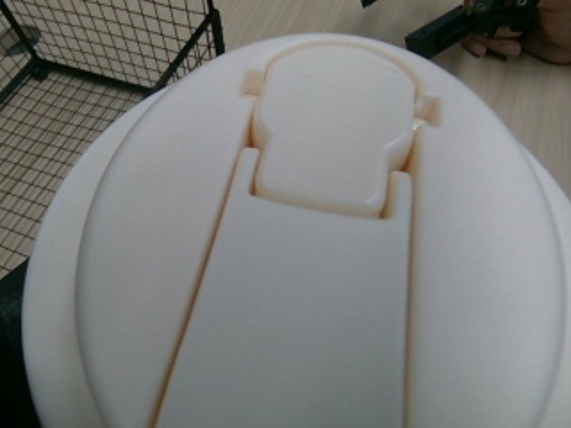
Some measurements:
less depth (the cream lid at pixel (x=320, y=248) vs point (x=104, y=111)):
the cream lid at pixel (x=320, y=248)
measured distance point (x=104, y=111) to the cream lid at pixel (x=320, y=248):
32.9 cm
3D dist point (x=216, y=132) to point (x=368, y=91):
3.0 cm
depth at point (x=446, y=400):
5.3 cm
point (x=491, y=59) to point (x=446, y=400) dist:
38.1 cm
